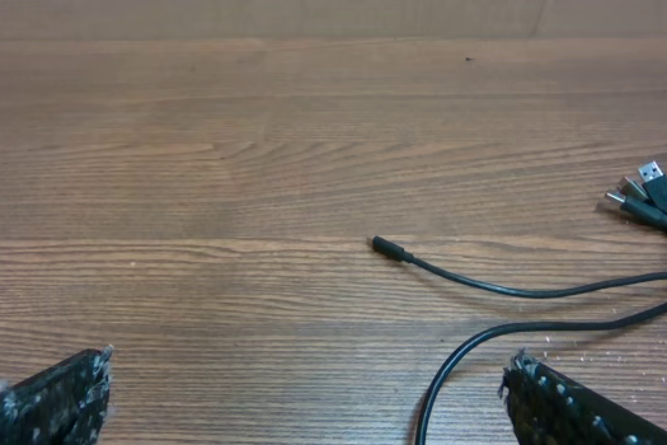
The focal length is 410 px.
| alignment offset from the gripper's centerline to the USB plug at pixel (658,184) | 26 centimetres right, 3 centimetres down |
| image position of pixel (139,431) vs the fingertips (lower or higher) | lower |
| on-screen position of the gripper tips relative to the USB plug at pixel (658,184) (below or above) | below |
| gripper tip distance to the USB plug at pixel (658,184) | 34 centimetres |
